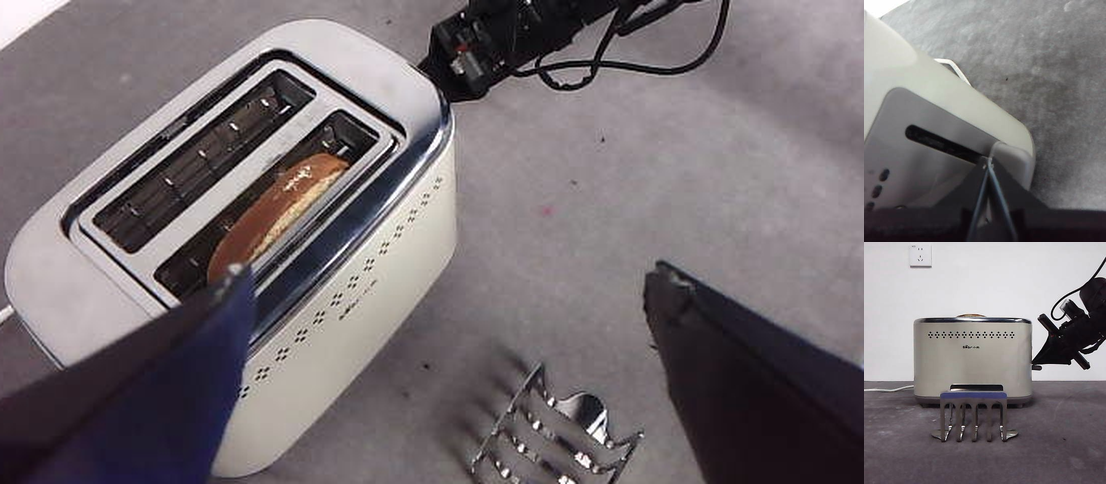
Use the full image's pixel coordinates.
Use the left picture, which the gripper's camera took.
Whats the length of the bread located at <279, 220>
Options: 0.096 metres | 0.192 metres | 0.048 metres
0.096 metres
